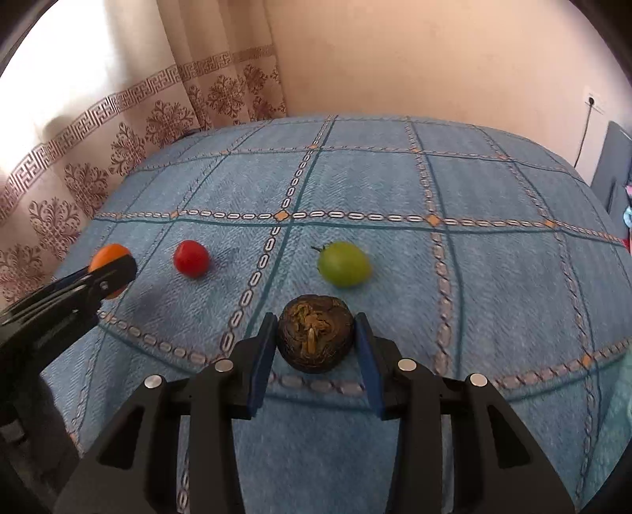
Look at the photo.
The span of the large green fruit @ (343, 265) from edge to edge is 27 millimeters.
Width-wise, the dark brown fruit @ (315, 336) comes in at 35 millimeters.
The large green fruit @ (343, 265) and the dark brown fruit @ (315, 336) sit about 50 millimeters from each other.
